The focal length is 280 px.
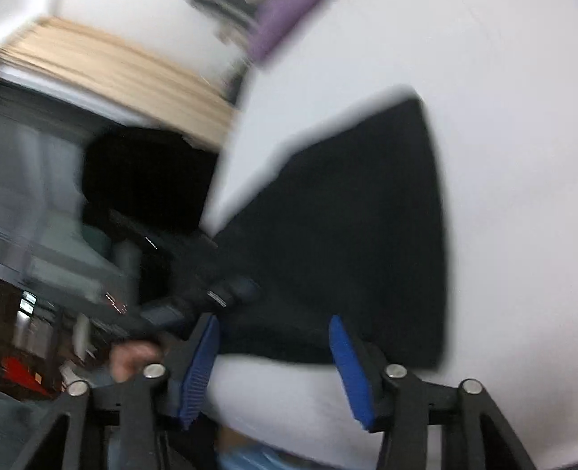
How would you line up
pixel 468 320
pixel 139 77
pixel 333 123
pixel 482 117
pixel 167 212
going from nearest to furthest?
pixel 468 320
pixel 482 117
pixel 333 123
pixel 167 212
pixel 139 77

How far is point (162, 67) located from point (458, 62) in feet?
7.485

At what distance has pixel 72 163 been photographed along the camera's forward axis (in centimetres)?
192.2

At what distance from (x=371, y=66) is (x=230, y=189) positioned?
39.1 cm

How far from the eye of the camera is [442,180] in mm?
184

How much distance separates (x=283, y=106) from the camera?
1.784 feet

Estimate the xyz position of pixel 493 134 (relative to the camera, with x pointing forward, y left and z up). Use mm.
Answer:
(155, -153, 76)

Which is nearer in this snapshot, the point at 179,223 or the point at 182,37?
the point at 179,223

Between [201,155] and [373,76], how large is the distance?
1.261m

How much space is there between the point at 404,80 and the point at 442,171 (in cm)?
14.5

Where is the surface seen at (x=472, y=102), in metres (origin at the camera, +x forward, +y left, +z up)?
(0.177, -0.156, 0.113)

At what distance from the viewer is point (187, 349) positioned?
90 mm

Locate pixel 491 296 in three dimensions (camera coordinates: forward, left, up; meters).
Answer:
(0.126, -0.118, -0.033)

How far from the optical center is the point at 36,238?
2.064 m

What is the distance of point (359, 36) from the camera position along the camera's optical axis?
1.298 feet

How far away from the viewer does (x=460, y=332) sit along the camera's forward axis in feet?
0.436

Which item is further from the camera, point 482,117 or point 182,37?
point 182,37

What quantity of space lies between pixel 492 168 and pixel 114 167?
144.3 centimetres

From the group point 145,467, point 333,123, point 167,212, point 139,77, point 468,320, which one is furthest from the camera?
point 139,77

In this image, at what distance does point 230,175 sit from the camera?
648 millimetres

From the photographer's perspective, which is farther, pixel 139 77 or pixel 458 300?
pixel 139 77

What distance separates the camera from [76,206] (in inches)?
93.44

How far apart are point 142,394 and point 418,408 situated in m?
0.078
